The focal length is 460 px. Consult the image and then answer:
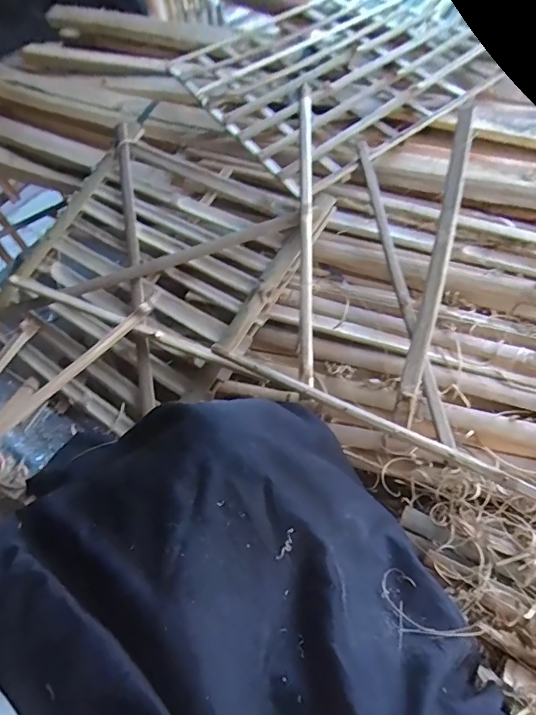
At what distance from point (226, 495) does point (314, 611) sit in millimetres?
128

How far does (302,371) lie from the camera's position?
2.025ft

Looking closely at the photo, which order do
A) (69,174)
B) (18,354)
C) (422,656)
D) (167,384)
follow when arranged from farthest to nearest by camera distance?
(69,174), (18,354), (167,384), (422,656)

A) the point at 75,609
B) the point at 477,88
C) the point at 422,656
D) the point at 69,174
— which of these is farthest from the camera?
the point at 69,174

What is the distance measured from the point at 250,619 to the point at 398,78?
0.983 meters

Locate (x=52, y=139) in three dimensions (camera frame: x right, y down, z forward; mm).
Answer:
(-569, -576, 1206)

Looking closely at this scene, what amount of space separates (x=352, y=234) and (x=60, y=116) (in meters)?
0.891

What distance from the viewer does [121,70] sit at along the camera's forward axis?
4.093ft

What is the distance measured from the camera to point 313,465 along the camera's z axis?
0.489 meters

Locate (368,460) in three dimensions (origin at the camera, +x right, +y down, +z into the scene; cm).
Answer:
(13.3, 13.6, 60.6)

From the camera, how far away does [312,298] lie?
66.8cm

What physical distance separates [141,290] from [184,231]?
0.434 ft

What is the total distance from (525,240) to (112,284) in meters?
0.665

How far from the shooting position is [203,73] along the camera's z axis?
1064 mm

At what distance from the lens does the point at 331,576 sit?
0.413 metres

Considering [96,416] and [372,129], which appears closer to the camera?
[96,416]

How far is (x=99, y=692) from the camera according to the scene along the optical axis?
33.5 cm

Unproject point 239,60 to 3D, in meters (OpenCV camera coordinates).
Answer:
(-0.066, -0.685, 1.053)

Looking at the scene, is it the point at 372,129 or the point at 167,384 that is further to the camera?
the point at 372,129

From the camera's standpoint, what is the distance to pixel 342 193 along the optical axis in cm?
78.0

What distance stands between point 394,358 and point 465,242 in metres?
0.226

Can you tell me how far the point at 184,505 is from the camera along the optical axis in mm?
406

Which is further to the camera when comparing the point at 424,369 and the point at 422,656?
the point at 424,369
